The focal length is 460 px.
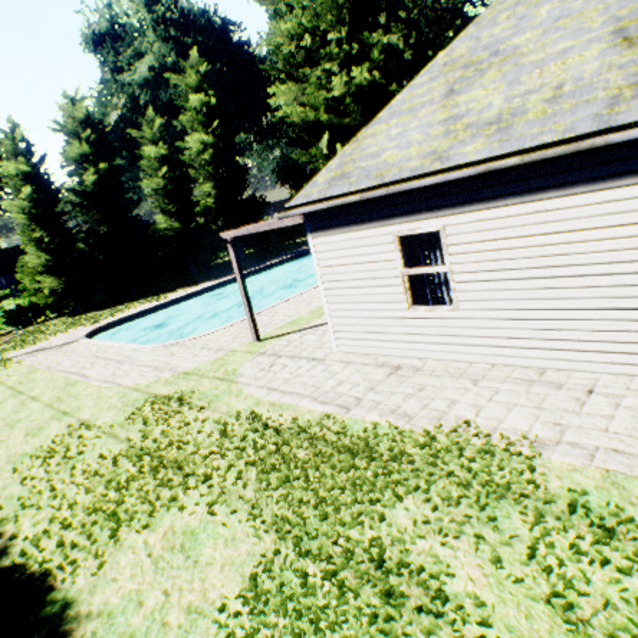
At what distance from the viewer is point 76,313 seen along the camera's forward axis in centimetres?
2866

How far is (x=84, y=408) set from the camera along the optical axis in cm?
1068

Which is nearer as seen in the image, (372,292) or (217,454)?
(217,454)

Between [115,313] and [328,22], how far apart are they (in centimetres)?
2583

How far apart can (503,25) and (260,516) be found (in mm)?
9224

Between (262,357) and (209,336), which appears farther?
(209,336)

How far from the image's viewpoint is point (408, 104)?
9090mm

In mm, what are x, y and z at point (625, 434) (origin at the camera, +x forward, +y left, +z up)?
(5831, -3547, -1344)

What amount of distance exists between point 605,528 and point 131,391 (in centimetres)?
988

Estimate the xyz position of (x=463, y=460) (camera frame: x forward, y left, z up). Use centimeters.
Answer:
(594, -174, -174)

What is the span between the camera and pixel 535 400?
22.9 ft

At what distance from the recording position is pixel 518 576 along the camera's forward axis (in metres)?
4.13

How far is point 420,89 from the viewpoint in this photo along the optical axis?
9122 millimetres

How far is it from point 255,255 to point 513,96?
108ft

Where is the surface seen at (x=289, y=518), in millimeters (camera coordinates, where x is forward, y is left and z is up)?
(5432, 374, -2321)

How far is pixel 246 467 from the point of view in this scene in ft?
21.9

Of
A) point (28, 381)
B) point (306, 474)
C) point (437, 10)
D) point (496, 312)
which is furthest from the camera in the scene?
point (437, 10)

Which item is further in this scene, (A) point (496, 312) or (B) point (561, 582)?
(A) point (496, 312)

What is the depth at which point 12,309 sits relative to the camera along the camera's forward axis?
2784cm

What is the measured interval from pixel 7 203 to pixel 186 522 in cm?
2744

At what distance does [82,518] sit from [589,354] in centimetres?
775

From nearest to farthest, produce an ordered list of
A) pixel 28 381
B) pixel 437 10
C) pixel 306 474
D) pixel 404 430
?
pixel 306 474 → pixel 404 430 → pixel 28 381 → pixel 437 10

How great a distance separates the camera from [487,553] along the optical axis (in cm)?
451
